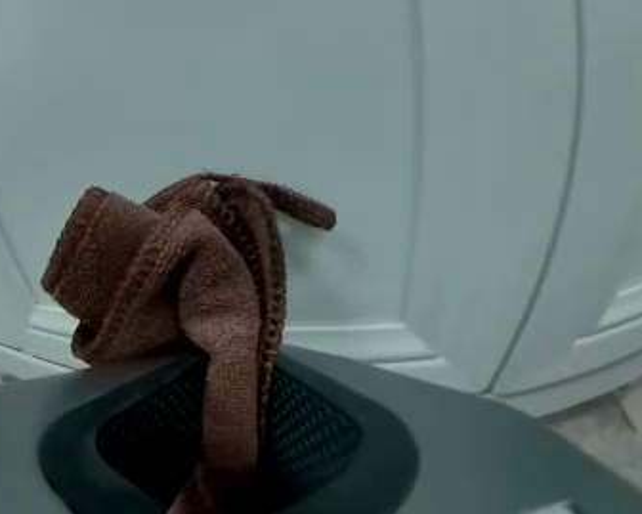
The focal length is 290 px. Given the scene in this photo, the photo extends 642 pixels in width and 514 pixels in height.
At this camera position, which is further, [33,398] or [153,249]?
[153,249]

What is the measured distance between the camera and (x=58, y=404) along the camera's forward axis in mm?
45

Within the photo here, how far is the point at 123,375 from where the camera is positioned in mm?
68

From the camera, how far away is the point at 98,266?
70 millimetres

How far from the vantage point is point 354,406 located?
0.239 ft

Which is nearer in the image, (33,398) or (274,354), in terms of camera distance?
(33,398)

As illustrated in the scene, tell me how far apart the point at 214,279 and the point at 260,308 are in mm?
18

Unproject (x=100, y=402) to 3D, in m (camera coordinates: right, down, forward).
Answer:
(-0.049, 0.037, 0.054)

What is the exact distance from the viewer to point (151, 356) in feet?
0.278

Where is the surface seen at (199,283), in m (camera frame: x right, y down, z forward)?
(-0.034, 0.009, 0.079)

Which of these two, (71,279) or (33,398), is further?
(71,279)

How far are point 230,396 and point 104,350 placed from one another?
0.043 meters

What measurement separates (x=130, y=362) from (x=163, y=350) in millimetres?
12

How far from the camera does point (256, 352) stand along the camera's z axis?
0.289 feet

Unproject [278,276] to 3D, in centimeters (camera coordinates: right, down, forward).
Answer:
(-1.3, 0.6, 9.3)

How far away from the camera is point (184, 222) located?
7.9 centimetres

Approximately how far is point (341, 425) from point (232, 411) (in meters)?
0.040

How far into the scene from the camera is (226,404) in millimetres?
90

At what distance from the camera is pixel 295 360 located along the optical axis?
93 mm

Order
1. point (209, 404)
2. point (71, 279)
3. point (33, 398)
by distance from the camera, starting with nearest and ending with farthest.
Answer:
point (33, 398) < point (71, 279) < point (209, 404)

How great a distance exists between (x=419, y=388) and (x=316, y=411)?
29 millimetres

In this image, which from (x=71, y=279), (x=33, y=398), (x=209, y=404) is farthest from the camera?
(x=209, y=404)
